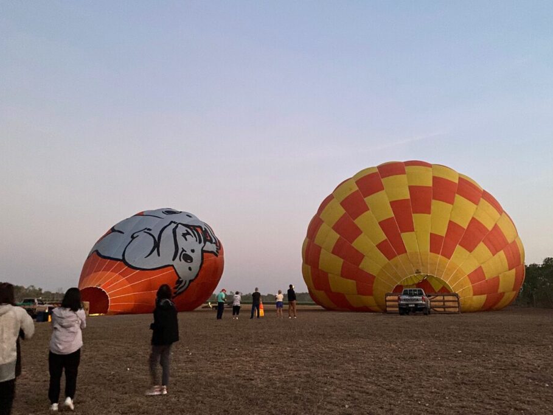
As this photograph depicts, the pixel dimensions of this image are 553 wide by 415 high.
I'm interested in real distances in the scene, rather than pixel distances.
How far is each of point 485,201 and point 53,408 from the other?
19.4 m

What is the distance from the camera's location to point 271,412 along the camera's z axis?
17.6ft

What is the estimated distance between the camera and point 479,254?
61.9ft

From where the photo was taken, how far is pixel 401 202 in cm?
1952

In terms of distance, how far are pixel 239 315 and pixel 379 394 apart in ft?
60.9

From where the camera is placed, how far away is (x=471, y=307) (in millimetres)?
19465

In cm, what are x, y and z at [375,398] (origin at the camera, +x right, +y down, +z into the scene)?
(120, 232, 587)

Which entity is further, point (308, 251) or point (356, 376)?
point (308, 251)

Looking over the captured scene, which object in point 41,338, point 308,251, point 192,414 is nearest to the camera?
point 192,414

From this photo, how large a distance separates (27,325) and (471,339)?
374 inches

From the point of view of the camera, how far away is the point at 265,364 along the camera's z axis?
8.34 metres

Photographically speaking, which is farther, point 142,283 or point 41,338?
point 142,283

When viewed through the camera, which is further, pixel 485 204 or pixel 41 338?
pixel 485 204

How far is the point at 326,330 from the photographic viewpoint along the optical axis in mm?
13345

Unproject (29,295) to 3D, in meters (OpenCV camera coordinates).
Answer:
(-38.73, 13.80, 76.05)

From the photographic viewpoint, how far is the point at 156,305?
6714mm

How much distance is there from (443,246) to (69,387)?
608 inches

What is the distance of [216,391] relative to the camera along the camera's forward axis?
6421 mm

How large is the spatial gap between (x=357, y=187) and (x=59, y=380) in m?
17.1

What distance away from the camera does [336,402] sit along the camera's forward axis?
225 inches

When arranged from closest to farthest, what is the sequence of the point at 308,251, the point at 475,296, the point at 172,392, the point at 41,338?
the point at 172,392, the point at 41,338, the point at 475,296, the point at 308,251

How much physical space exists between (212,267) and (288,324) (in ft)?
25.8

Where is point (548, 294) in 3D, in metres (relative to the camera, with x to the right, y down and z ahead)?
(20.52, 6.55, 36.41)
